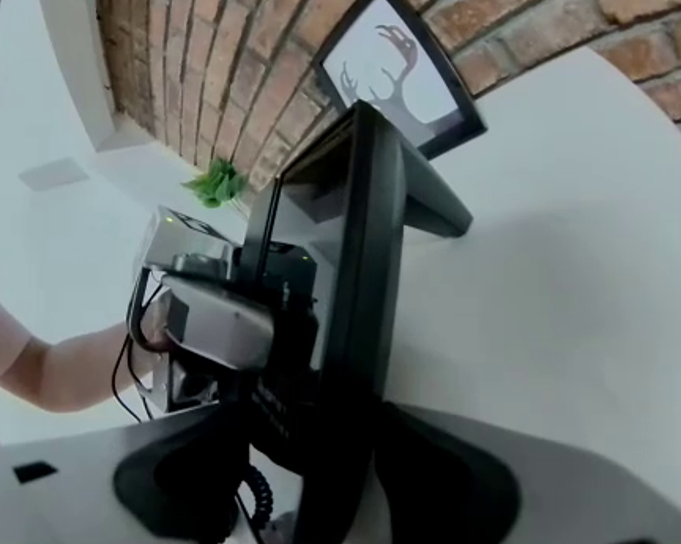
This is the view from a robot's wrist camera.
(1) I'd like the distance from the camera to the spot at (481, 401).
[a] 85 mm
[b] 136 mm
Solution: b
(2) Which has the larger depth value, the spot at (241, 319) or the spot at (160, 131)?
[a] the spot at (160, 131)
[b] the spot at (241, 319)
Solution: a
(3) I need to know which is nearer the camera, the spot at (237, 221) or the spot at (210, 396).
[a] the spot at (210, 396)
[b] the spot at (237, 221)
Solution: a
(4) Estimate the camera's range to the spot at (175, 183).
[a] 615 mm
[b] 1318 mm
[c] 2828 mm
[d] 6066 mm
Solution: a
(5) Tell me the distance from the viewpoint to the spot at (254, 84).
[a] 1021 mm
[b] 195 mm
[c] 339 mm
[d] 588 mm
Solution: c
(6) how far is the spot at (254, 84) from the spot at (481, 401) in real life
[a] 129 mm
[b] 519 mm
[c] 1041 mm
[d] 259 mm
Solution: b
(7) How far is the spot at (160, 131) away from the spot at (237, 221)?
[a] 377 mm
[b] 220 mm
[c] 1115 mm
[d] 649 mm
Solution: a
